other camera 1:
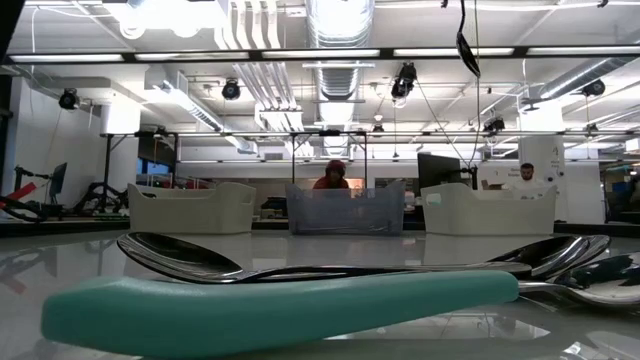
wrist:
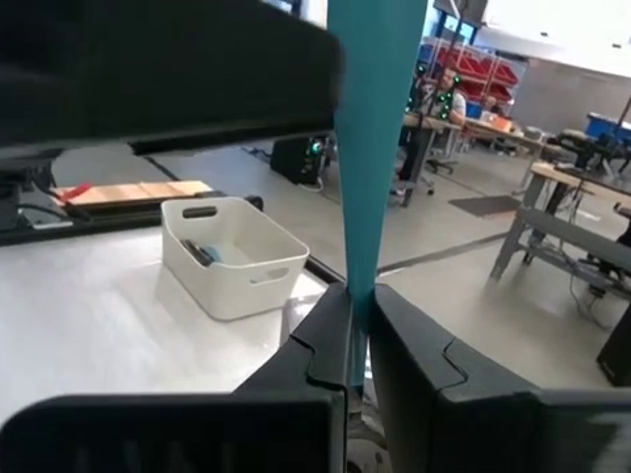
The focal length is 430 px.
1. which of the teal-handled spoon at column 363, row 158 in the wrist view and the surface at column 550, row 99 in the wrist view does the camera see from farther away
the surface at column 550, row 99 in the wrist view
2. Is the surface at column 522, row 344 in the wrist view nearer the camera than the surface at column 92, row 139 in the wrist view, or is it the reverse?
the surface at column 92, row 139 in the wrist view
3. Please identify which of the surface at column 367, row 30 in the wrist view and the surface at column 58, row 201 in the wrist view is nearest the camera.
the surface at column 367, row 30 in the wrist view
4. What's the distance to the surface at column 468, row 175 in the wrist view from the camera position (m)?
roughly 5.53 metres
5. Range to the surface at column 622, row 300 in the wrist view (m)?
roughly 2.83 metres
